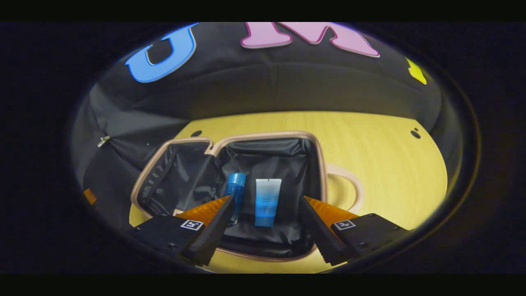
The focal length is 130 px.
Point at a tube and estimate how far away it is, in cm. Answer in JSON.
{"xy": [267, 201], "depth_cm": 21.5}
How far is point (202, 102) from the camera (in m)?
0.404
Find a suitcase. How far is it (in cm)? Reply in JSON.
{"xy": [263, 159], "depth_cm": 27.7}
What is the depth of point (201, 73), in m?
0.258
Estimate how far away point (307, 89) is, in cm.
30.7
